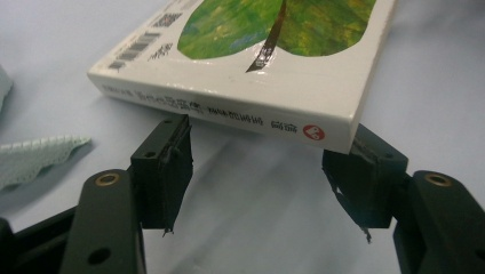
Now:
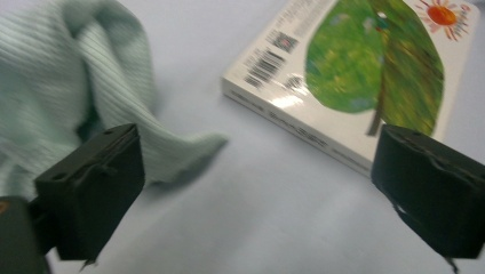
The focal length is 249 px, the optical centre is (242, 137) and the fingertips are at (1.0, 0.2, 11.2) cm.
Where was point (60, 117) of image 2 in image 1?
out of view
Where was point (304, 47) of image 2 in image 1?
[189, 15]
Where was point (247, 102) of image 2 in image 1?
[117, 92]
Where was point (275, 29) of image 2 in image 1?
[161, 13]
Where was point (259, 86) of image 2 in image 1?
[121, 67]
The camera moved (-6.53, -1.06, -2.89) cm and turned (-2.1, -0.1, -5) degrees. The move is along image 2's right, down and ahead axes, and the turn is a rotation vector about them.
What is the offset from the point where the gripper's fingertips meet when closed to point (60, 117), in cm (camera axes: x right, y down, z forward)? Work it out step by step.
Match in image 1: out of view, so can't triangulate
Depth ≈ 11.7 cm
Right of the camera ≈ -8.7 cm
Down from the camera ≈ -1.0 cm
Offset = (right, down, depth) - fingertips = (-8.7, -1.0, 11.7) - (1.0, 0.2, 11.2) = (-9.7, -1.2, 0.5) cm
If I closed now, would that point be between the fingertips? no
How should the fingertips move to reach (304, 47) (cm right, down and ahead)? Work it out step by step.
Match in image 1: (189, 15)
Lens distortion: small
With the camera's turn undone = (189, 15) rotated by (2.1, 0.1, 5) degrees = (200, -1)
Parallax in x = 200 - 304 = -104 px
Pixels from centre = 200 - 242 = -42 px
Depth = (focal length × move right - pixels from centre × move ahead) / parallax = (249 × (-6.53) - (-42) × (-2.89)) / (-104) = (-1625.97 - 121.38) / (-104) = -1747.35 / (-104) = 16.8 cm
Right of the camera = (x - centre x) × depth / focal length = (304 - 242) × 16.8 / 249 = 4.2 cm
Down from the camera = (y - centre y) × depth / focal length = (47 - 137) × 16.8 / 249 = -6.1 cm
Offset = (right, down, depth) - fingertips = (4.2, -6.1, 16.8) - (1.0, 0.2, 11.2) = (3.2, -6.3, 5.6) cm
If I closed now, would that point be between the fingertips? no
